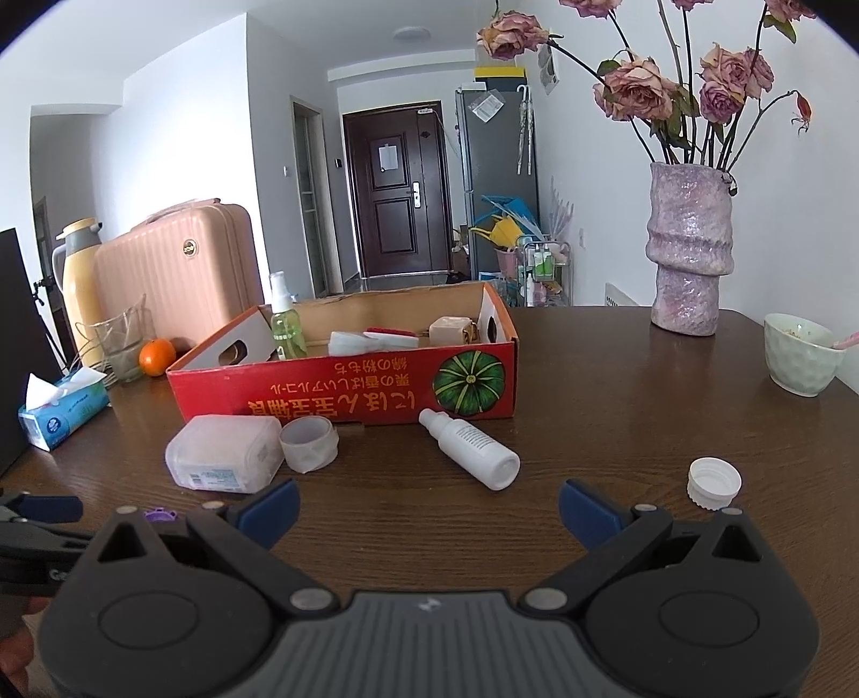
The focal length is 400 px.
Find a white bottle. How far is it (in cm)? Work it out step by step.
Location: (473, 448)
Endpoints: (456, 463), (479, 429)
Span in pixels = sqrt((479 - 456)^2 + (463 - 429)^2) = 41 px
Actual span: about 2.8 cm
Distance from the camera = focal length * actual span / span in pixels = 400 * 2.8 / 41 = 27.3 cm
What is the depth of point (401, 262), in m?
4.724
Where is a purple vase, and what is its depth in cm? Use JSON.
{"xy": [689, 247], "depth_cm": 42.2}
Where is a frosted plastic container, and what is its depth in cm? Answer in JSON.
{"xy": [223, 454], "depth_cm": 26.2}
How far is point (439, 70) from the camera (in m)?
3.524
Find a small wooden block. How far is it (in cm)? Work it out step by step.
Location: (454, 331)
Endpoints: (428, 331), (477, 330)
Span in pixels = sqrt((477 - 428)^2 + (331 - 330)^2) = 49 px
Actual span: about 6.1 cm
Distance from the camera = focal length * actual span / span in pixels = 400 * 6.1 / 49 = 49.8 cm
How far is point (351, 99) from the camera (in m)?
3.771
